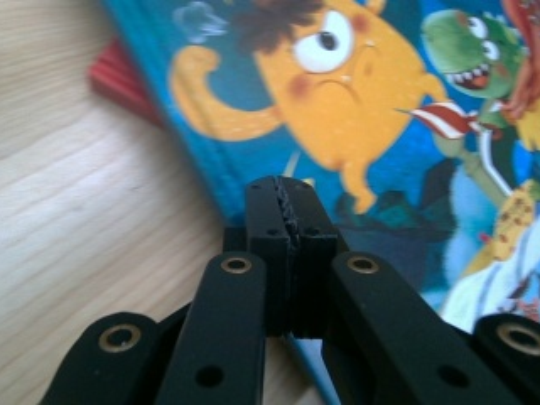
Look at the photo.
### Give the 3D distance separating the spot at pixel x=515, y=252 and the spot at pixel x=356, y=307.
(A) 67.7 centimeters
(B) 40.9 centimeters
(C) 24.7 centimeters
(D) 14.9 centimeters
(D) 14.9 centimeters

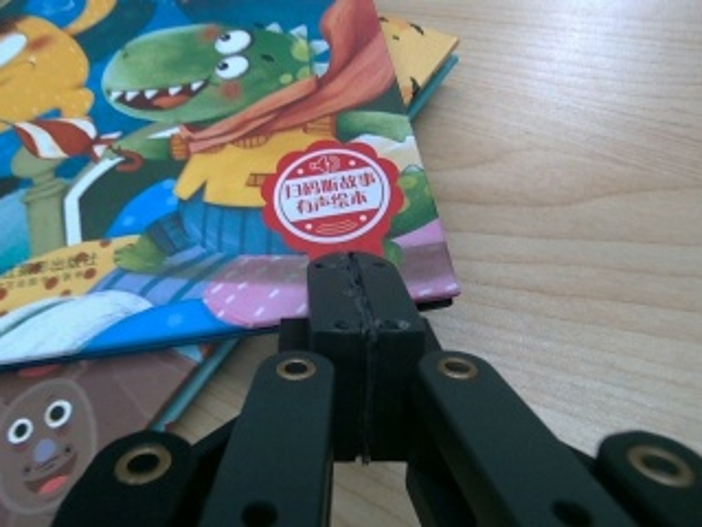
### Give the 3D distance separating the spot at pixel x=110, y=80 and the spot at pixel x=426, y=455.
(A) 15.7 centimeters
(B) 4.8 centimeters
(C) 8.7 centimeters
(A) 15.7 centimeters

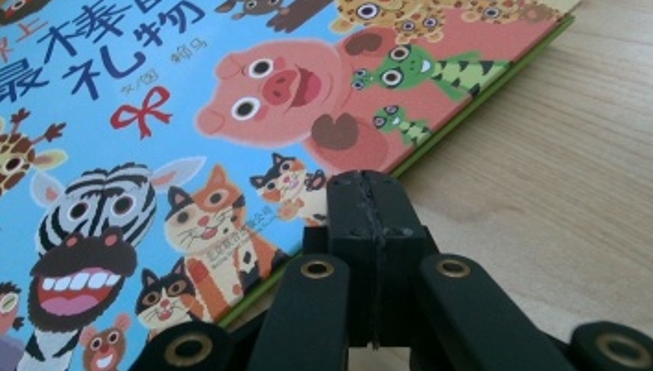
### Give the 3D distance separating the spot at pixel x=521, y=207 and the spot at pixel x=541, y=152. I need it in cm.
2.2 centimeters.

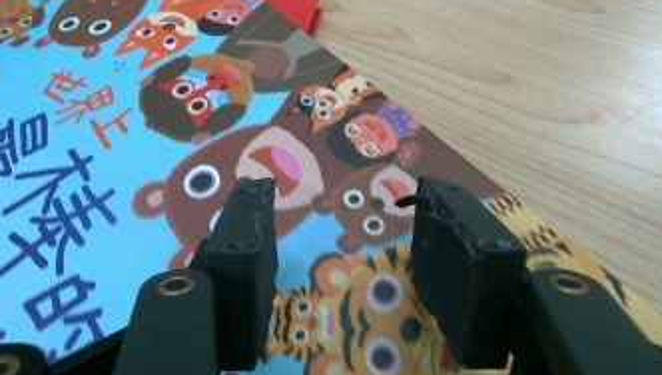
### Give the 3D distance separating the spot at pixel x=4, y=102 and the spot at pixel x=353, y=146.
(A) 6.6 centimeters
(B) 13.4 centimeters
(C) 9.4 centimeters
(B) 13.4 centimeters

